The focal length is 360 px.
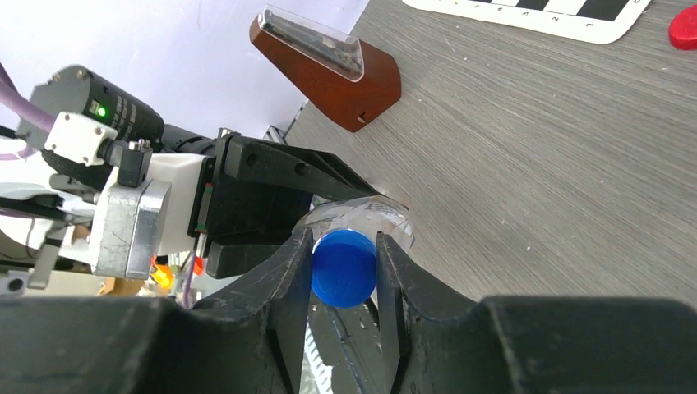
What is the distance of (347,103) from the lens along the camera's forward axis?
49.3 cm

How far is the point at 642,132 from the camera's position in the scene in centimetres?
27.0

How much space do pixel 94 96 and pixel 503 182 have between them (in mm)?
332

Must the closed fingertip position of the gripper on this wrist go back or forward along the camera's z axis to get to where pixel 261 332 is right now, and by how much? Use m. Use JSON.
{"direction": "back", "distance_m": 0.091}

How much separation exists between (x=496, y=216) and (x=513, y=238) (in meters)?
0.027

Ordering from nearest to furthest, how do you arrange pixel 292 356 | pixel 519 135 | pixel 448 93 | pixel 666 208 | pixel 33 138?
pixel 292 356 → pixel 33 138 → pixel 666 208 → pixel 519 135 → pixel 448 93

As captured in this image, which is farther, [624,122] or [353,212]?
[624,122]

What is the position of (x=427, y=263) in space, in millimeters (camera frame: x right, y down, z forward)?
(84, 70, 385)

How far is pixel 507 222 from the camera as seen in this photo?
1.088ft

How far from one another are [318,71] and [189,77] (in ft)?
1.114

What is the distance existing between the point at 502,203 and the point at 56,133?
0.333 meters

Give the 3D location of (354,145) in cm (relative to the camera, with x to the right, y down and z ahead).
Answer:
(0.6, -8.0, 54.1)

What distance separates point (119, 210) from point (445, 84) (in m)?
0.386

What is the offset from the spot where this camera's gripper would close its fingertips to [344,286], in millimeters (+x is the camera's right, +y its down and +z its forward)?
(1, 19, -4)

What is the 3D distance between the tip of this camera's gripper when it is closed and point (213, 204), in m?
0.091

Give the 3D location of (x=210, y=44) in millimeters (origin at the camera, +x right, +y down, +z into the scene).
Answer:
(-254, -277, 636)

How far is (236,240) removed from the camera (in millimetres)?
212

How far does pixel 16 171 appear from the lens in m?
0.334

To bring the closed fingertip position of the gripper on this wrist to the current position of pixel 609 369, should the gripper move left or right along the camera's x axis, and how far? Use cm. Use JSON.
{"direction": "right", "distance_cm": 2.5}

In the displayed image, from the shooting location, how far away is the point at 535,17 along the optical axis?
0.365 meters

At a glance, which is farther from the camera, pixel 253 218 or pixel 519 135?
pixel 519 135

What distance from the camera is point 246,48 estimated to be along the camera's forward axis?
66.2 cm

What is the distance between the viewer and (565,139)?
31.2 centimetres

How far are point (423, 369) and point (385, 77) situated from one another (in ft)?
1.534

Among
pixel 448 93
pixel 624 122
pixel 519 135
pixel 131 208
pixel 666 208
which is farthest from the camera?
pixel 448 93

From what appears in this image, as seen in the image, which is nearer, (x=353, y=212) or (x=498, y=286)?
(x=353, y=212)

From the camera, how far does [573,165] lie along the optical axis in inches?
11.87
